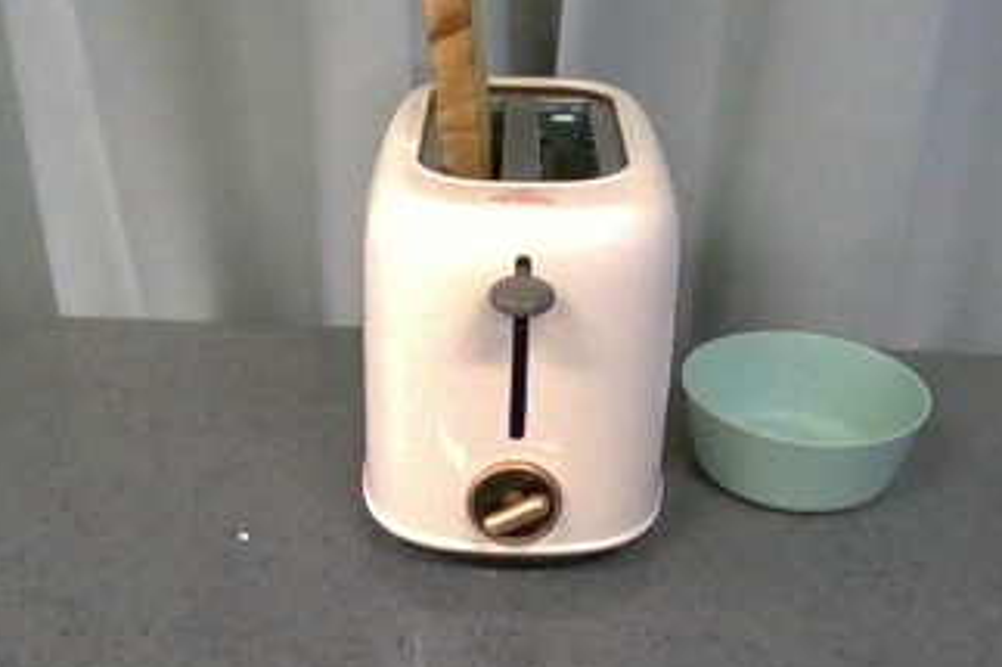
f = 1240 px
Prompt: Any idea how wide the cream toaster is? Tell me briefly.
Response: About 12.3 cm.

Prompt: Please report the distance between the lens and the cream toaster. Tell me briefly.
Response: Maybe 45.3 cm.

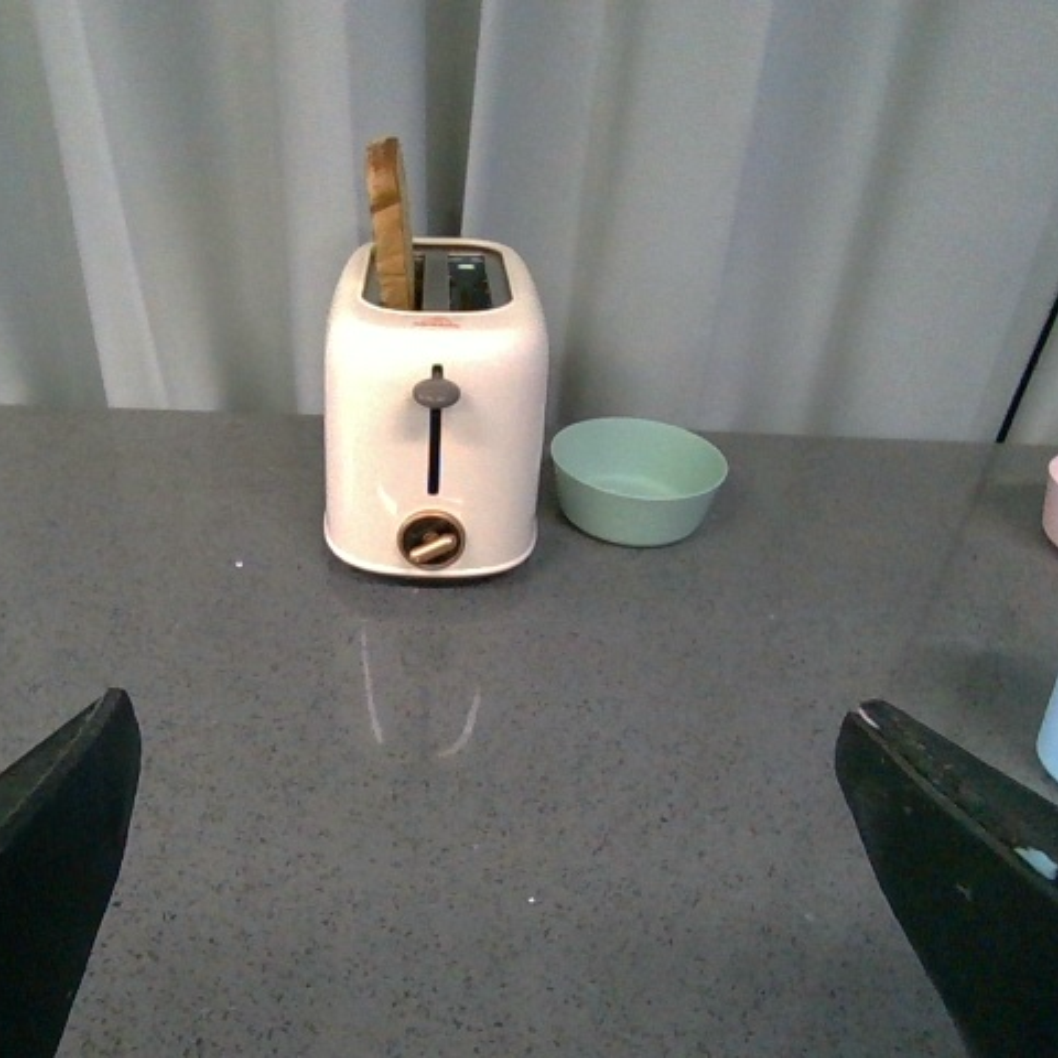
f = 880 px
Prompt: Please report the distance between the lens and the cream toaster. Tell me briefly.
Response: Maybe 45.2 cm.

